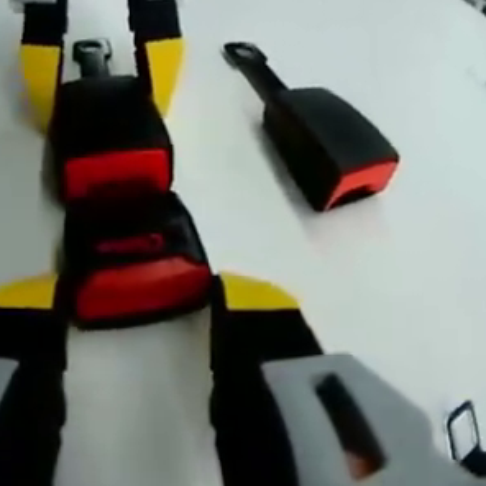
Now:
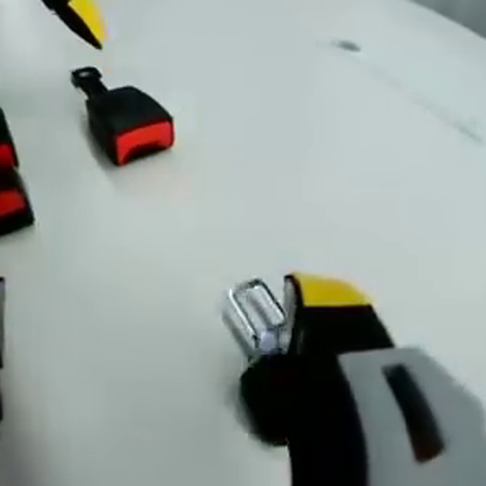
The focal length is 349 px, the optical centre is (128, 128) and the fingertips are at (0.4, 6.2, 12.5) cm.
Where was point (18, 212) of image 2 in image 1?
[200, 295]
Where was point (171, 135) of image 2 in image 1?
[388, 177]
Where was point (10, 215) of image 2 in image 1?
[181, 299]
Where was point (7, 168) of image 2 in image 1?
[161, 194]
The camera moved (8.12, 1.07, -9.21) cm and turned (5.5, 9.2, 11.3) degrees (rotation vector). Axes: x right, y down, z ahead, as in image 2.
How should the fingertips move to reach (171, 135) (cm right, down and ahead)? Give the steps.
Match in image 1: (388, 177)
Lens distortion: too large to triangulate
Depth by eye: about 24.9 cm
Right of the camera = (x - centre x) * depth / focal length = (171 - 128) * 24.9 / 349 = 3.1 cm
Down from the camera = (y - centre y) * depth / focal length = (135 - 128) * 24.9 / 349 = 0.5 cm
Offset = (right, down, depth) - fingertips = (3.1, 0.5, 24.9) - (0.4, 6.2, 12.5) = (2.7, -5.7, 12.4) cm
Between the fingers? no
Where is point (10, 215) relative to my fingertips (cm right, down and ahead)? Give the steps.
Match in image 1: (181, 299)
Lens distortion: too large to triangulate
Depth by eye: about 19.1 cm
Right of the camera: about -6.9 cm
Down from the camera: about 5.1 cm
Offset = (right, down, depth) - fingertips = (-6.9, 5.1, 19.1) - (0.4, 6.2, 12.5) = (-7.3, -1.1, 6.6) cm
Between the fingers? no
